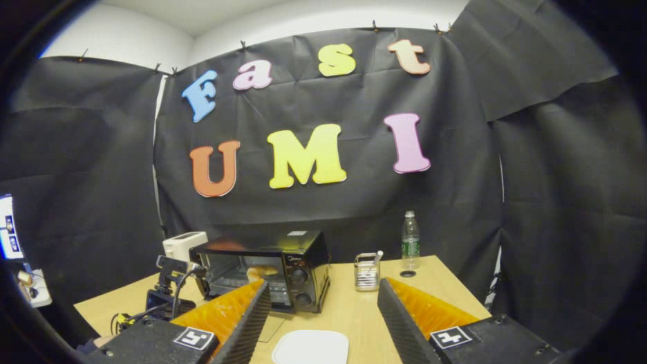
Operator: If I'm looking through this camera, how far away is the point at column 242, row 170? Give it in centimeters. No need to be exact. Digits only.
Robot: 108
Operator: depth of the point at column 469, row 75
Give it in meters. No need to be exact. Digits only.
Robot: 0.88
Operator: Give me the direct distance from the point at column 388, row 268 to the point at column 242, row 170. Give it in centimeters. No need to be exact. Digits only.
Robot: 84
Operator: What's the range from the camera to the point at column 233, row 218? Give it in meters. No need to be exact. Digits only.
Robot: 1.05
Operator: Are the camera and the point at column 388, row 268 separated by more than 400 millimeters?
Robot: yes
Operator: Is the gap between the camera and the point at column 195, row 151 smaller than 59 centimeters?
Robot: no
